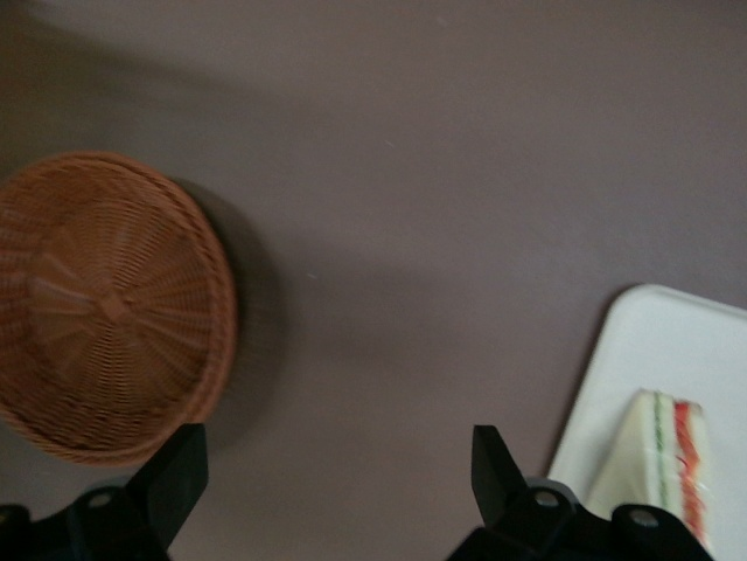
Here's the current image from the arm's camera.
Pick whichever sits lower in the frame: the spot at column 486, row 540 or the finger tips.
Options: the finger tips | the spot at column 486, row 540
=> the spot at column 486, row 540
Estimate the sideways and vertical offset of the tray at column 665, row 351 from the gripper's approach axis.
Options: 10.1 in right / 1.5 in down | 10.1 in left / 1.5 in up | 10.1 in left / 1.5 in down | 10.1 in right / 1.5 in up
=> 10.1 in right / 1.5 in down
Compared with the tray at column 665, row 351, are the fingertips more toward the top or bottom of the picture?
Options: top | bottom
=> bottom
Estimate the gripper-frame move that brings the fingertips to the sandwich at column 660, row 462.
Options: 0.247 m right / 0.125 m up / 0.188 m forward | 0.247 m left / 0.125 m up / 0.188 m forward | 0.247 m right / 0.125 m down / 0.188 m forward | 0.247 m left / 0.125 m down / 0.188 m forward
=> 0.247 m right / 0.125 m down / 0.188 m forward
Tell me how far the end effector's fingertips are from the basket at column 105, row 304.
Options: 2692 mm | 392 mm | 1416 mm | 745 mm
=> 392 mm
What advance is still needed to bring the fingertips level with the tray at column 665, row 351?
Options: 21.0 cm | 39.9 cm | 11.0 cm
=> 21.0 cm
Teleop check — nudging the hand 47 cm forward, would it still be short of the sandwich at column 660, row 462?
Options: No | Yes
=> No
